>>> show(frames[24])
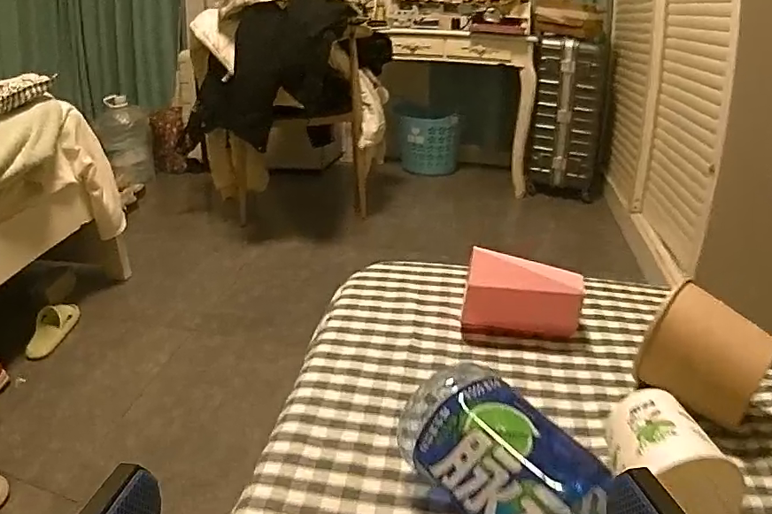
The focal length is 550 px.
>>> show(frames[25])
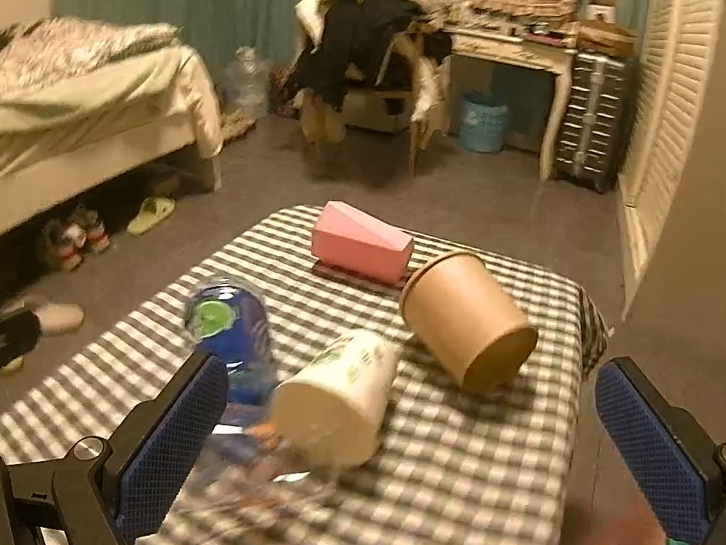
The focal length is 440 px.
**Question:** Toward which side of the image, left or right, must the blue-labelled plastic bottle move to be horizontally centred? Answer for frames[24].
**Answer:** left

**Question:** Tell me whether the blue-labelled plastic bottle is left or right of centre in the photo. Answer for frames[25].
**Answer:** left

